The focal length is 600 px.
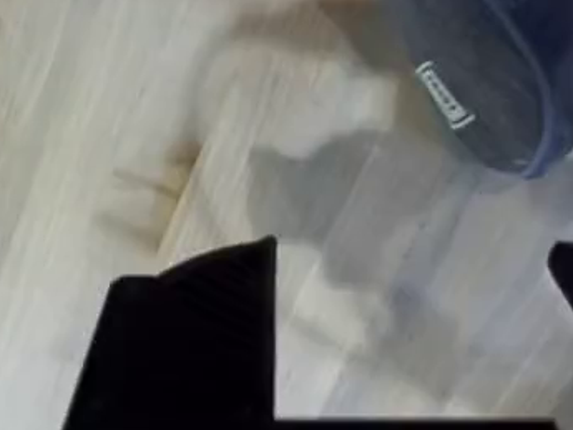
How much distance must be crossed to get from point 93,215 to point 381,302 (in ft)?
0.615

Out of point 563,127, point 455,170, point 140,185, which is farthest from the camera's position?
point 140,185

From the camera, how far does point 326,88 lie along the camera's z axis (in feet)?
1.143

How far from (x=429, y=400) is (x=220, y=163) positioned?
0.638ft

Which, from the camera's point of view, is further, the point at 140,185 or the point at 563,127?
the point at 140,185

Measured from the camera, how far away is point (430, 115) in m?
0.344

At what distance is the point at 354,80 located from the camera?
13.60 inches

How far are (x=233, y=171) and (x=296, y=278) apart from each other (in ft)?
0.248

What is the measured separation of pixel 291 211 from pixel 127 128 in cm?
11.3

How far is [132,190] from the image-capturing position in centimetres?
37.5

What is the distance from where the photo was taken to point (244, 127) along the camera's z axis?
0.358 metres

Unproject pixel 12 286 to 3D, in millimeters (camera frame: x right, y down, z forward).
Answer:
(-181, 47, 397)

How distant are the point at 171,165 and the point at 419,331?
0.181 meters

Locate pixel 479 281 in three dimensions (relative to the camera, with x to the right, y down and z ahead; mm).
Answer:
(113, 39, 359)

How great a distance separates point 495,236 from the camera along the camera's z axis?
353 mm

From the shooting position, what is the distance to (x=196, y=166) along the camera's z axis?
0.367m

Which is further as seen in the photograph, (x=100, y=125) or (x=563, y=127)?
(x=100, y=125)

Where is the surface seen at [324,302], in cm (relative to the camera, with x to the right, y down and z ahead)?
(2.3, 5.4, 37.3)

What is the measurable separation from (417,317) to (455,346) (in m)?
0.029

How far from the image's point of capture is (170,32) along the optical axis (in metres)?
0.353

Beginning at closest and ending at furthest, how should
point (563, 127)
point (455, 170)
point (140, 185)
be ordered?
point (563, 127) < point (455, 170) < point (140, 185)

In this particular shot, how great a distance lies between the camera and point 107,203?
0.378m

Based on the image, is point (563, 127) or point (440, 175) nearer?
point (563, 127)
